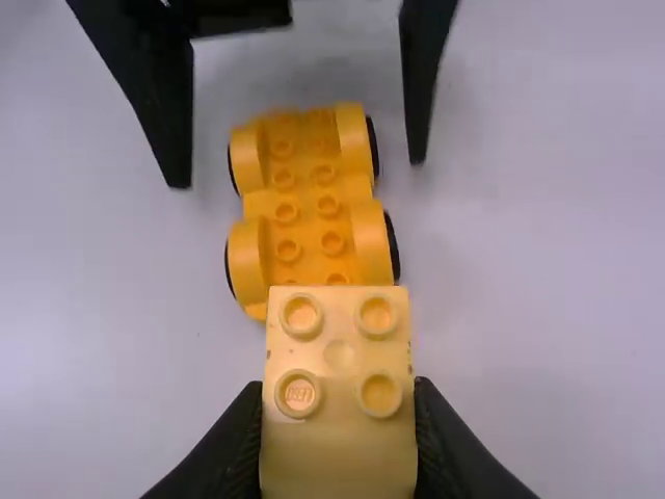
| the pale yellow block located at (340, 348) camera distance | 8.7 centimetres. |
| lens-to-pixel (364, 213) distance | 13.8 centimetres. |
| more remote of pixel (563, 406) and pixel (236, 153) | Pixel (236, 153). |
